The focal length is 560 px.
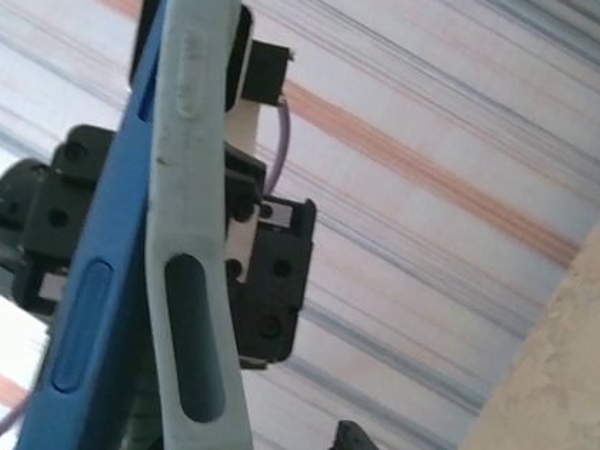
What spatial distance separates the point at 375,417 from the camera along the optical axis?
28.82 inches

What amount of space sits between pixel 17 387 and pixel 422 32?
69.6 centimetres

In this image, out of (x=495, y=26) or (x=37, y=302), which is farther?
(x=495, y=26)

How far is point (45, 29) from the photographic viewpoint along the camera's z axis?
70.8 cm

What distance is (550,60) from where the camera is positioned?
2.385 feet

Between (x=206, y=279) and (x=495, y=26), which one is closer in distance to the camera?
(x=206, y=279)

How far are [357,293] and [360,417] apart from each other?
16.5cm

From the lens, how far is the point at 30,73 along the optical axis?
2.325 ft

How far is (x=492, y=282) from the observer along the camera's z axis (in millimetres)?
733

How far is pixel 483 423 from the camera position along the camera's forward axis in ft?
2.135

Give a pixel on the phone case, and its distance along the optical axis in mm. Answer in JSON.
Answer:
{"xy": [193, 336], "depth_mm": 74}

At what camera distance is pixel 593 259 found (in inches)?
24.88

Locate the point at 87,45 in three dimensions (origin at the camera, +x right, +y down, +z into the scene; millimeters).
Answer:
(-270, -229, 711)

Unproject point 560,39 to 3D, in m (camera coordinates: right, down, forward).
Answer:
(0.319, -0.227, 0.725)

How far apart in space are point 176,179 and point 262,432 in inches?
27.85

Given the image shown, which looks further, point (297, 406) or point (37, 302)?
point (297, 406)

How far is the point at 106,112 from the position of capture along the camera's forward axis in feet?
2.341

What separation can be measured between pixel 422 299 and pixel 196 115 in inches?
26.77
